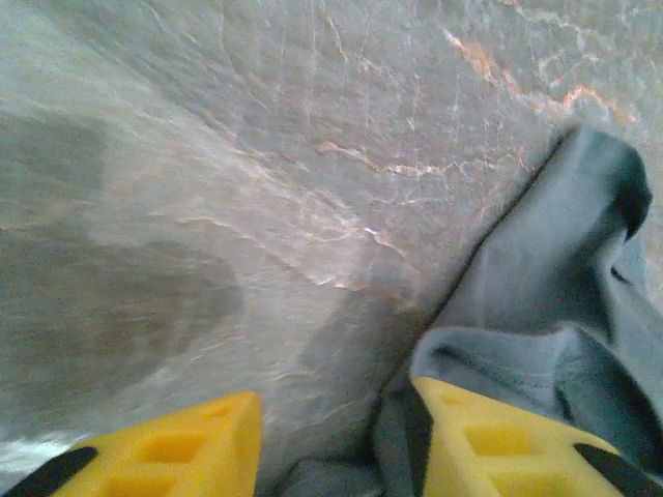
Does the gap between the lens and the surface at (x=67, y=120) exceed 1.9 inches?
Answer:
yes
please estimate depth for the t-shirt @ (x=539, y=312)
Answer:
8.2 inches
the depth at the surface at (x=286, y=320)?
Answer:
5.1 inches
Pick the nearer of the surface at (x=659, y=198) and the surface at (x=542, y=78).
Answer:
the surface at (x=542, y=78)
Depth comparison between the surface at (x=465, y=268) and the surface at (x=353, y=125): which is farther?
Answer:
the surface at (x=465, y=268)
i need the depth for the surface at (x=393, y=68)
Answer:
5.4 inches
